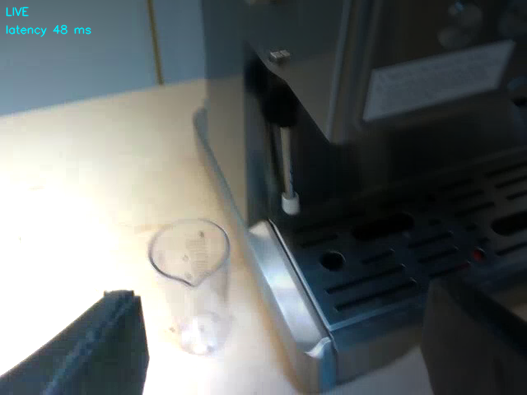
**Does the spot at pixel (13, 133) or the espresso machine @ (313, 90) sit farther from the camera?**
the spot at pixel (13, 133)

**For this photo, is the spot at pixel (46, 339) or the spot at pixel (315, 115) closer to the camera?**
the spot at pixel (315, 115)

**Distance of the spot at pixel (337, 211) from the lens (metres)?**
0.426 meters

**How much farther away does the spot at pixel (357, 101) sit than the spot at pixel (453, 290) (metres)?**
0.107 meters

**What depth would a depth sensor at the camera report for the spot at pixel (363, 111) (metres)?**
0.218 meters

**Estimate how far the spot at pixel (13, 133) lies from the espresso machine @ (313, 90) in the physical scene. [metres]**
0.472 meters

